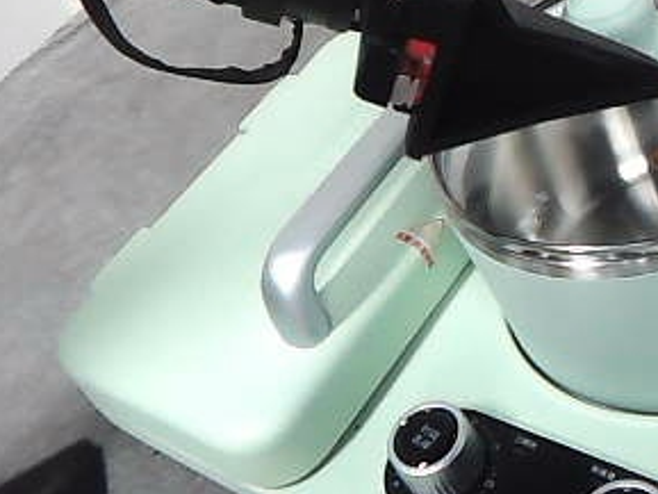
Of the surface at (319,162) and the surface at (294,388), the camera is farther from the surface at (319,162).
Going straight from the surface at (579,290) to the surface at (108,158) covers 20.7 inches.
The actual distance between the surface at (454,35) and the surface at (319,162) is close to 8.3 inches.
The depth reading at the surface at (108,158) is 31.0 inches.
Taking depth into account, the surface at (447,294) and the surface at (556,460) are 4.2 inches apart.
